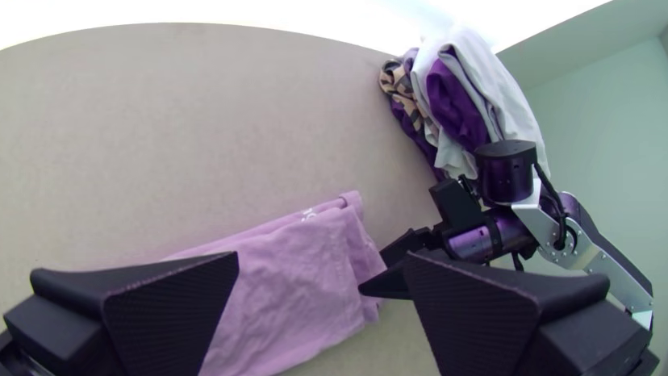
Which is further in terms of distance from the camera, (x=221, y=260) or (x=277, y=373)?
(x=277, y=373)

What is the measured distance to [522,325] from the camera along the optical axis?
45 millimetres

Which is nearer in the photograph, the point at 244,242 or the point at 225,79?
the point at 244,242

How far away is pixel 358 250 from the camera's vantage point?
0.302 meters

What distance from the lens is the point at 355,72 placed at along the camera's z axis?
0.425 m

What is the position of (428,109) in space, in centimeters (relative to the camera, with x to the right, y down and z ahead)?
(15.1, -12.4, 41.1)

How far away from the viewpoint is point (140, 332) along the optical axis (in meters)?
0.046

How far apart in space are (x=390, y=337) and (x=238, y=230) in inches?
10.04

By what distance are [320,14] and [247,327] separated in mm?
480

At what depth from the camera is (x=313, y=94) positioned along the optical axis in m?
0.360

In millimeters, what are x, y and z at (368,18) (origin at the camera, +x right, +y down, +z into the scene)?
(74, -345, 492)

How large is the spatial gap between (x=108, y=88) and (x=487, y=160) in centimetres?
39.5

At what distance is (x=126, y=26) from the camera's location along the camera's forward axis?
0.217m

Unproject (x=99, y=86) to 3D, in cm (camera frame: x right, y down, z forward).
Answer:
(-23.8, -10.5, 19.5)

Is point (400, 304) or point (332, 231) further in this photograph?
point (400, 304)

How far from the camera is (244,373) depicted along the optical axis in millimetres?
215

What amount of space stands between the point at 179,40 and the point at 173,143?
0.442 ft

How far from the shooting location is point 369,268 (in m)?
0.308

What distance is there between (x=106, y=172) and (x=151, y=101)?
0.284 ft

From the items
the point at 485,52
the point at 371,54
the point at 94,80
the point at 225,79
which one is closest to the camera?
the point at 94,80

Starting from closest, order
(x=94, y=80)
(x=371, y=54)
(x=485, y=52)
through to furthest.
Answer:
(x=94, y=80) → (x=485, y=52) → (x=371, y=54)

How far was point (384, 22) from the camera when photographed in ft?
1.709

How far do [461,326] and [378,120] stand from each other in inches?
15.38
